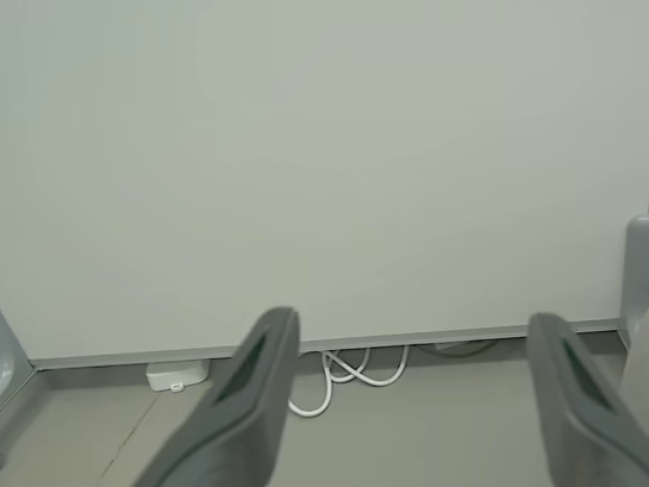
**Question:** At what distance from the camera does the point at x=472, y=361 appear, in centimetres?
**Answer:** Roughly 87.6 cm.

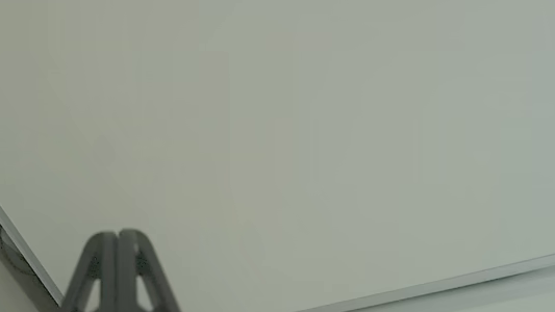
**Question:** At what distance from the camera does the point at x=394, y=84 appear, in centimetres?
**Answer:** Roughly 73.4 cm.

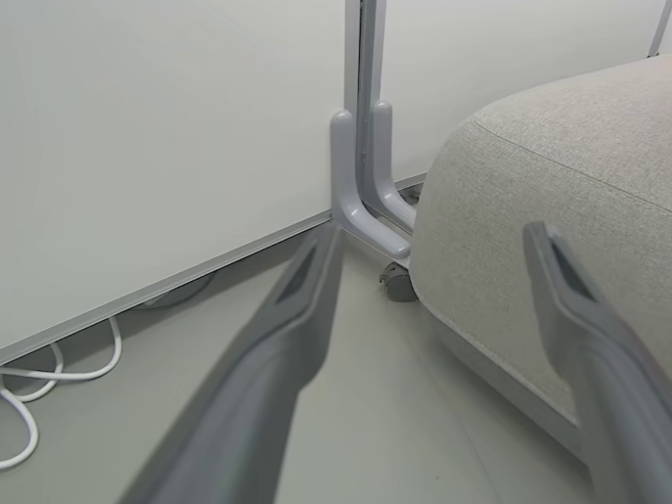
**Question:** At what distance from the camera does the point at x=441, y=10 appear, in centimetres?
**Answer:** Roughly 70.9 cm.

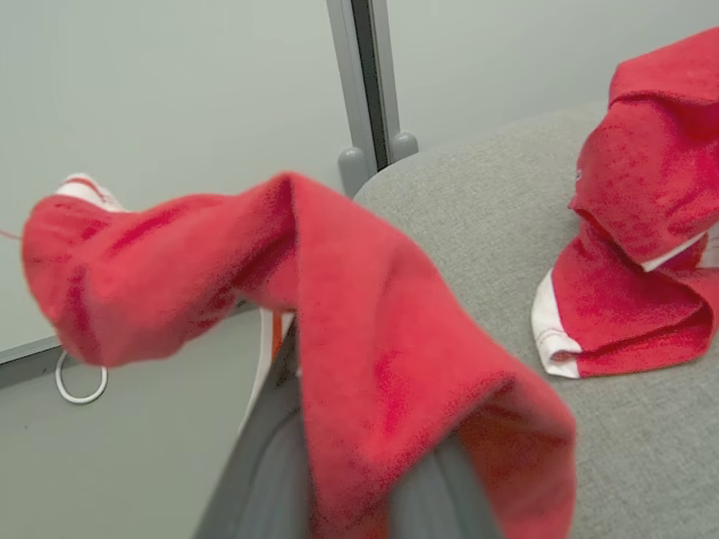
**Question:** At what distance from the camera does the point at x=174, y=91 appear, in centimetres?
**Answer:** Roughly 69.5 cm.

